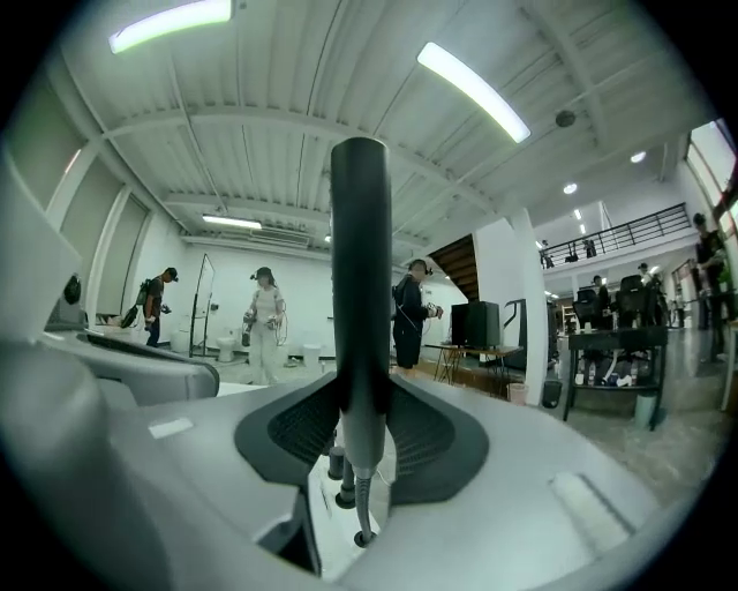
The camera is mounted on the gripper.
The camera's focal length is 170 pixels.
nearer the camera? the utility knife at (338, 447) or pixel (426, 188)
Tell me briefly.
I can't tell, because I don't see any utility knife.

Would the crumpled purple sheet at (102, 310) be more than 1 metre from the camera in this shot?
I don't see a crumpled purple sheet.

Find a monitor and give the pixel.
(477, 323)

